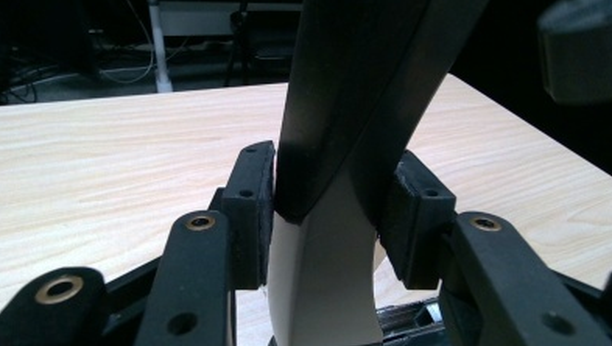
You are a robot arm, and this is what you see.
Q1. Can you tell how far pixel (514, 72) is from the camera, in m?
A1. Somewhere near 1.165 m.

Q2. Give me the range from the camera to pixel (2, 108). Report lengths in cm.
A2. Estimated at 36.7 cm.

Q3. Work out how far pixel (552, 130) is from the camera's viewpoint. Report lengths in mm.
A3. Maybe 1076 mm.

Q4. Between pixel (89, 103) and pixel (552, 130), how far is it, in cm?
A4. Close to 124.2 cm.

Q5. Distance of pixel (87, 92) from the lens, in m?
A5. Maybe 1.497 m.

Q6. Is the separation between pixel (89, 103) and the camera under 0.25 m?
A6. No

